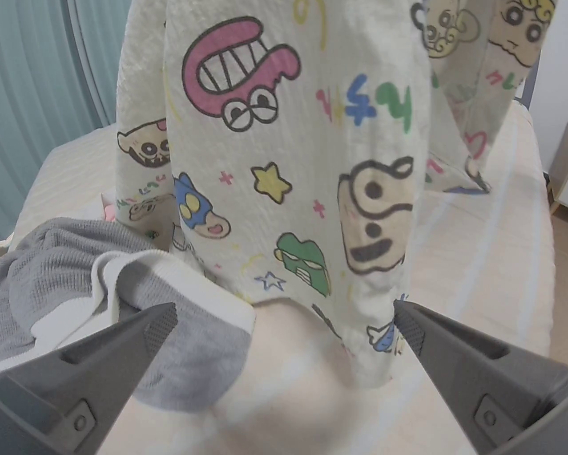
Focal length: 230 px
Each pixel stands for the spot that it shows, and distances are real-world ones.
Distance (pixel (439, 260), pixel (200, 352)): 258mm
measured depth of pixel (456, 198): 311mm
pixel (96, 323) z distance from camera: 127mm
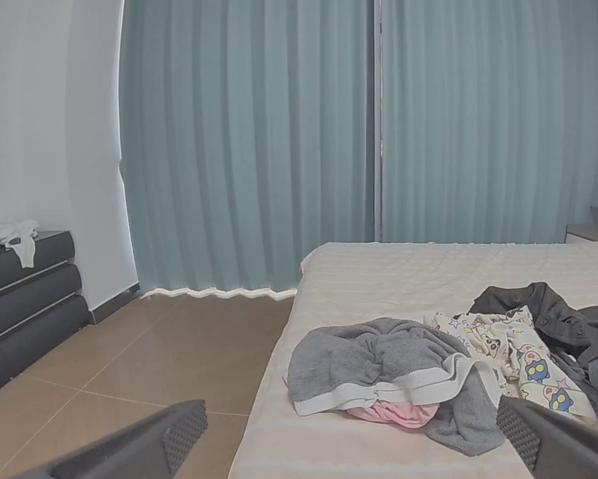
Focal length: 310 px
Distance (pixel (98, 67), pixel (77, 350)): 1591mm
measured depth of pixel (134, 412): 977mm
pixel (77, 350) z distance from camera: 1386mm
